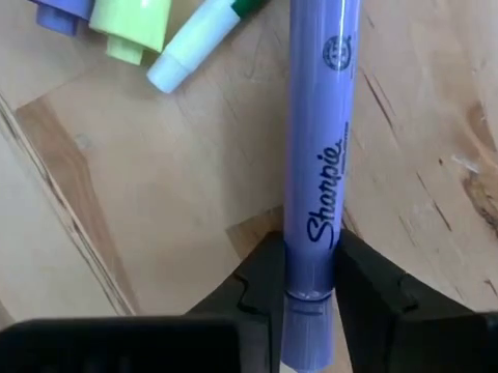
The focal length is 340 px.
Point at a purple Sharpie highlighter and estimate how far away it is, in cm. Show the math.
Location: (315, 123)
Endpoints: (285, 185), (344, 186)
Span in the image = sqrt((344 - 285)^2 + (186 - 185)^2) = 59 px
True span: about 1.4 cm
Distance = focal length * true span / span in the image = 340 * 1.4 / 59 = 8.1 cm
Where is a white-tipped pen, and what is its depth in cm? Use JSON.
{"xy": [195, 47], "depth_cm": 8.1}
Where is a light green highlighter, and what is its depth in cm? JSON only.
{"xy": [133, 25], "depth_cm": 7.4}
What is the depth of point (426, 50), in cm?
8.4
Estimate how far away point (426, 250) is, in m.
0.097
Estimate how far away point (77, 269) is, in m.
0.103
